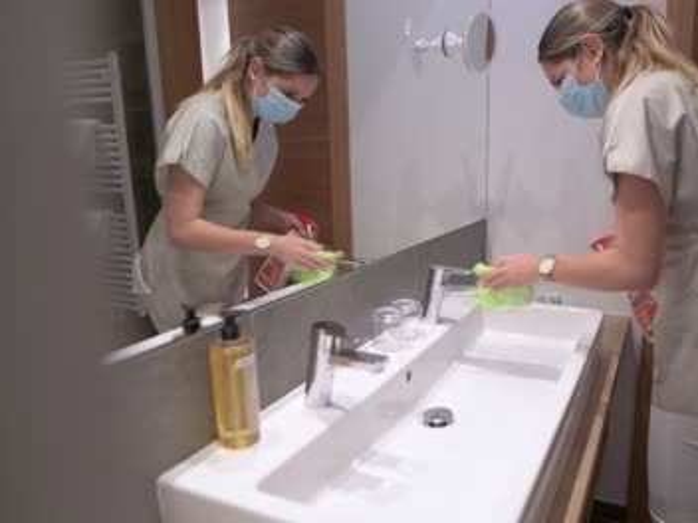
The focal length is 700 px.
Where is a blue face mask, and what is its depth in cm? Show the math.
Position in the image: (583, 98)
Endpoints: (562, 90), (607, 104)
Span in the image = √((607 - 562)² + (104 - 90)²) = 47 px
Real span ≈ 10.8 cm
Distance = focal length · real span / span in the image = 700 · 10.8 / 47 = 160.9 cm
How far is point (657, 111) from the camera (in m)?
1.35
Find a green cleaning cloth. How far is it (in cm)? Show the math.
Position in the image: (500, 294)
Endpoints: (478, 284), (528, 304)
Span in the image = √((528 - 478)² + (304 - 284)²) = 54 px
Real span ≈ 12.9 cm
Distance = focal length · real span / span in the image = 700 · 12.9 / 54 = 167.2 cm
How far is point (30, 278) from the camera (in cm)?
43.7
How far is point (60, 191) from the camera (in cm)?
44.4
